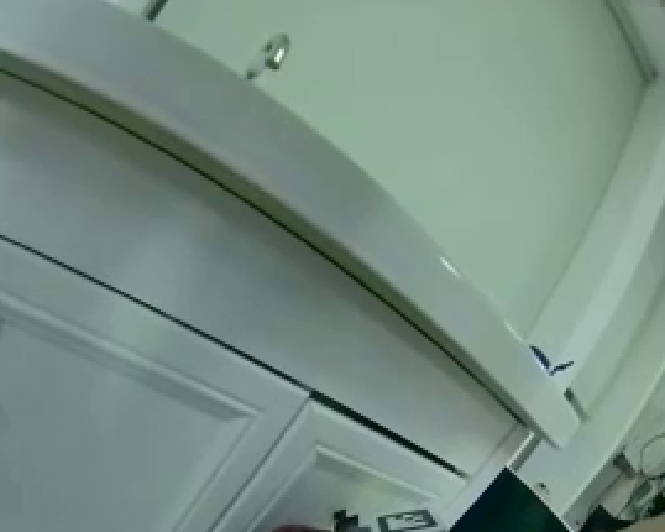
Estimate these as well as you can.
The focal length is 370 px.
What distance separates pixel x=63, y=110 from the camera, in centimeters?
I'd estimate 18.5 centimeters.
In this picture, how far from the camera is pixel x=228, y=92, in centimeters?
It's roughly 19.5 centimeters from the lens.
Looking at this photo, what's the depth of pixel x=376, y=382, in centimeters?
I'd say 32.3 centimeters.
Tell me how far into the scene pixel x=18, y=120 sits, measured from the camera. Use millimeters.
That's 173 millimeters.
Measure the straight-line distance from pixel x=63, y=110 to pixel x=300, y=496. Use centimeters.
Straight line: 36.2 centimeters.
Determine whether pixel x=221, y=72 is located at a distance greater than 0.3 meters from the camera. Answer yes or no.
no
